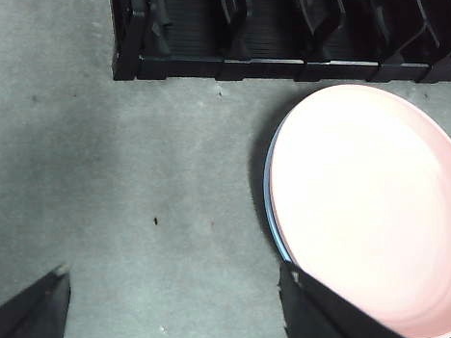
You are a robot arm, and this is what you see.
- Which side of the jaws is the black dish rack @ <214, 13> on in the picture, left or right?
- right
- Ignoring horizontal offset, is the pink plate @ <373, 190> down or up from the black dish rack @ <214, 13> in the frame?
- down
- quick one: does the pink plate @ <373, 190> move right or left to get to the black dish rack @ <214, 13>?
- left
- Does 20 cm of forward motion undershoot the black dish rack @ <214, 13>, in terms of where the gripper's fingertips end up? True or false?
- true
